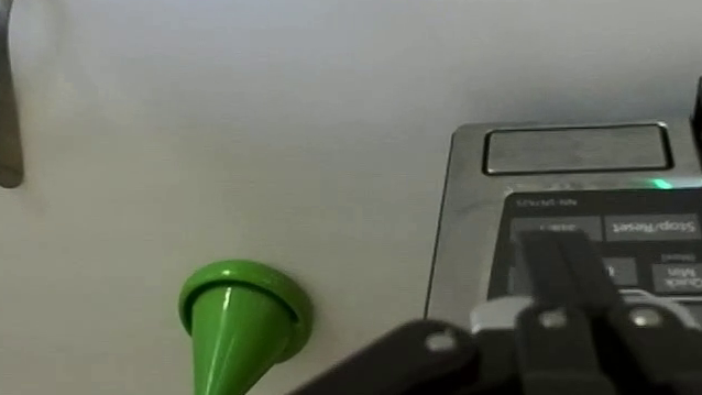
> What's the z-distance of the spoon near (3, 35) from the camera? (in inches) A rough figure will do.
14 in
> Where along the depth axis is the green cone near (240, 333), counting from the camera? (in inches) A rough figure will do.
16 in
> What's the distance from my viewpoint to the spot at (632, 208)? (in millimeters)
255 mm
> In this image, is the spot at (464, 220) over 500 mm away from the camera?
no
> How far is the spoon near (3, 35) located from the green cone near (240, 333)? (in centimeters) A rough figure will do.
17 cm
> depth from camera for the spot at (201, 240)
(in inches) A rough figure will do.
16 in
